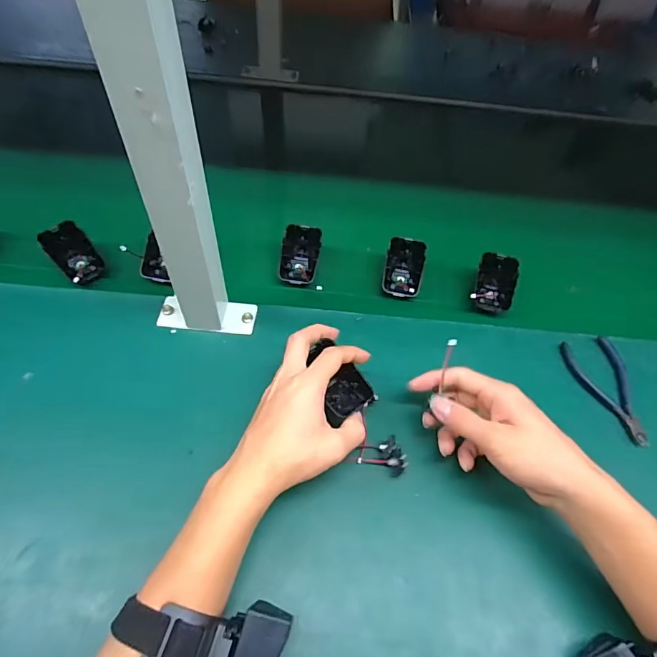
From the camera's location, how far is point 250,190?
0.878 m

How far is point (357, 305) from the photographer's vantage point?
493mm

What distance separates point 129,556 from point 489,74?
0.947m

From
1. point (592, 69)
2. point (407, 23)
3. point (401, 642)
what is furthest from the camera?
point (407, 23)

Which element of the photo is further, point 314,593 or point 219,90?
point 219,90

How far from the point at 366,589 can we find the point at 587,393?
286mm

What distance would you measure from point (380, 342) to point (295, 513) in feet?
0.637

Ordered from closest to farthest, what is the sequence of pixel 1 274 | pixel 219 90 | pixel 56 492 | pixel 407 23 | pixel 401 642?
1. pixel 401 642
2. pixel 56 492
3. pixel 1 274
4. pixel 219 90
5. pixel 407 23

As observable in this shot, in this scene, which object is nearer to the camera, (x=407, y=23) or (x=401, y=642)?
(x=401, y=642)

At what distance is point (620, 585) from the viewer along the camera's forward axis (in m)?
0.302

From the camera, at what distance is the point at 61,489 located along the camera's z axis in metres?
0.367

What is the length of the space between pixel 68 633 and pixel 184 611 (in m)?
0.110

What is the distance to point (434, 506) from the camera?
369 millimetres

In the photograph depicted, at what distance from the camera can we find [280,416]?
1.076ft

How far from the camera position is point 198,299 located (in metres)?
0.410

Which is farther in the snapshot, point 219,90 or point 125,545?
point 219,90

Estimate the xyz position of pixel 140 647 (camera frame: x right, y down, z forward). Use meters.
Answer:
(-0.111, 0.188, 0.256)

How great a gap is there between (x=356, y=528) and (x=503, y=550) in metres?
0.120

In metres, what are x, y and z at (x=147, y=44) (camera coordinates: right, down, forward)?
(-0.099, -0.156, 0.238)

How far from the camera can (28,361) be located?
0.431 metres

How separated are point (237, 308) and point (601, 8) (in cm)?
139.5

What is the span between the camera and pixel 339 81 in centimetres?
130.3

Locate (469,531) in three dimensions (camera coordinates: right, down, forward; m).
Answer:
(0.116, 0.167, 0.358)
